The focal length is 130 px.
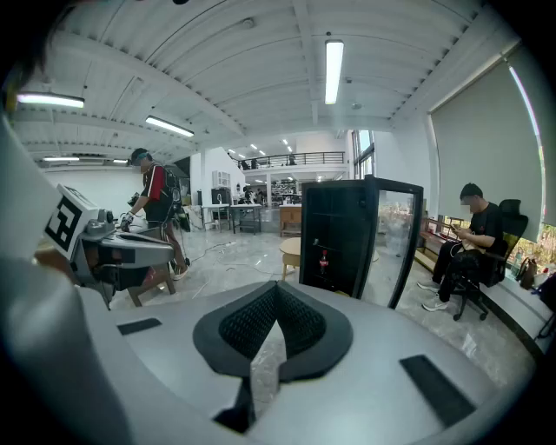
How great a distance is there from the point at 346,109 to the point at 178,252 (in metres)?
4.010

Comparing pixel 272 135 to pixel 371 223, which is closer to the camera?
pixel 371 223

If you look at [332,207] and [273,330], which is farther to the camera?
[273,330]

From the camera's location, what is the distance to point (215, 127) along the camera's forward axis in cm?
282.9

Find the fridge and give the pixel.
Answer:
(347, 234)

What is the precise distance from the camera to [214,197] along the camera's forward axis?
4.048 meters

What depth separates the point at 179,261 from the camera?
1.498 m

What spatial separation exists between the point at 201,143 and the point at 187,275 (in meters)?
4.143

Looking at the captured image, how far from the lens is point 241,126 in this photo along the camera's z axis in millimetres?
3002

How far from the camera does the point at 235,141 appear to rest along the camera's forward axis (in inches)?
135.26

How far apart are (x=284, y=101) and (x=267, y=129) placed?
1.143 m

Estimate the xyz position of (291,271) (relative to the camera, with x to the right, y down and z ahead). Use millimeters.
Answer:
(167, 683, 1660)

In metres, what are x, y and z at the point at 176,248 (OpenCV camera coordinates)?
(-1.350, 0.377, 1.471)

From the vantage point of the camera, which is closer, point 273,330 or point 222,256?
point 273,330

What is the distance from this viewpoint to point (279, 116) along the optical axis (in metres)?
2.636

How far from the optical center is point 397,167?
2.230 metres

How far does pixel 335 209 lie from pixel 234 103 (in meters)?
2.872

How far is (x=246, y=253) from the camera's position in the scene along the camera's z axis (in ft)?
7.448
